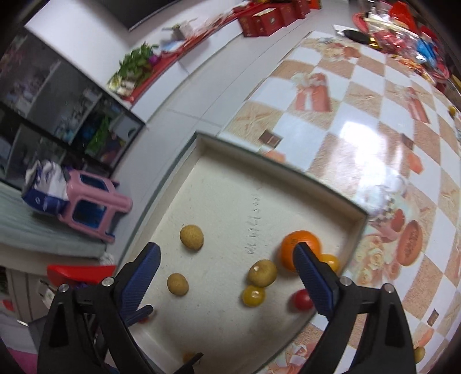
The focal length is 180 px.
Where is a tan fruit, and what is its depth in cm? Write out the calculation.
Pixel: (191, 235)
Edge pixels: (191, 224), (191, 249)
Size in the image = 249 - 224 = 25 px
Actual size ≈ 2.6 cm
Depth = focal length * actual size / size in the image = 180 * 2.6 / 25 = 18.7 cm
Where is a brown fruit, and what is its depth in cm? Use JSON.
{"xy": [176, 282], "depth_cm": 17.0}
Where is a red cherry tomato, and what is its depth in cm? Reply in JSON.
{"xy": [303, 303], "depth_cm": 12.9}
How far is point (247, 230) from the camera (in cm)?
18.2
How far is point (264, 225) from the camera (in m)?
0.177
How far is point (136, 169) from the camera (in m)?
1.186
